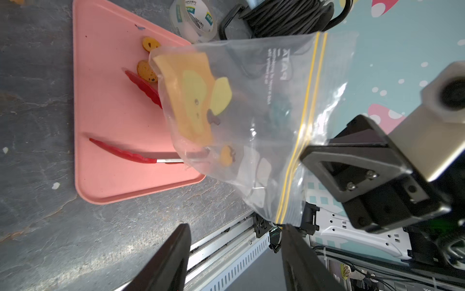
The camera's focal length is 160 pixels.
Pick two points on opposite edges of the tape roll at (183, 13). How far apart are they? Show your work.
Physical span ≈ 10.5 cm
Edge pixels: (171, 21), (214, 21)
Apparent span = 214 − 171 = 43 px
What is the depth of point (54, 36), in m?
0.227
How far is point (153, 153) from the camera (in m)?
0.300
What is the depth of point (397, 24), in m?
0.554
